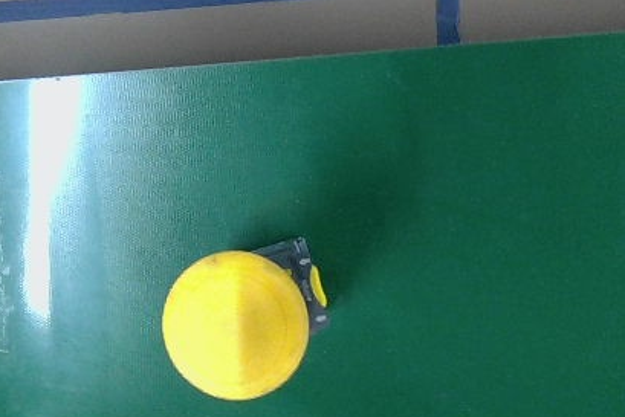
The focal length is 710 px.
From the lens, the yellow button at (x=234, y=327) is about 200 millimeters away.
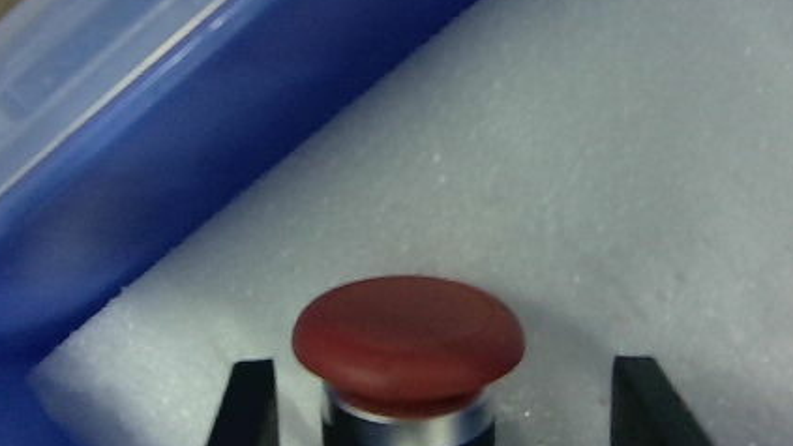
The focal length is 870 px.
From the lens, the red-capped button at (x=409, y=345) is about 133 millimeters away.
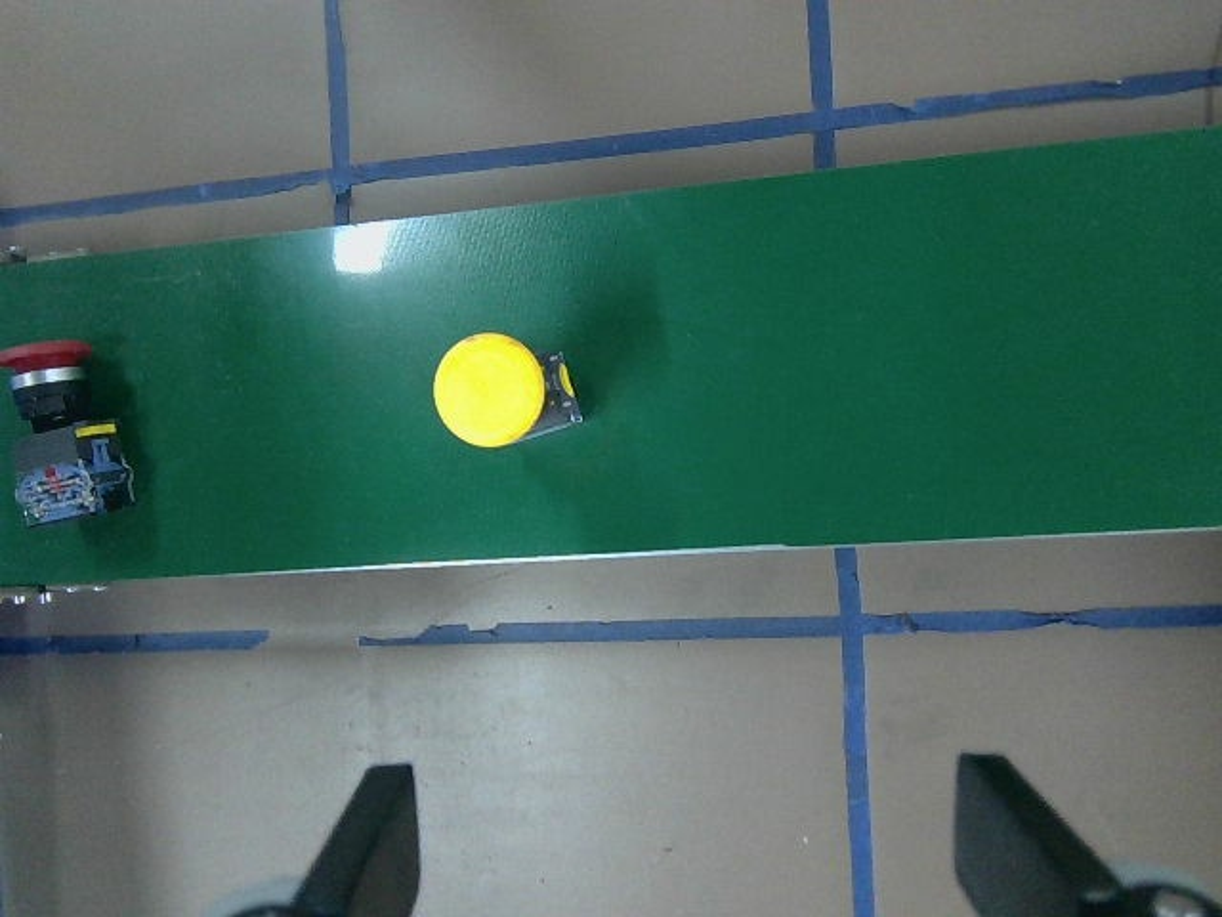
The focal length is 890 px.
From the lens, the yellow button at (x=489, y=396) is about 306 millimeters away.
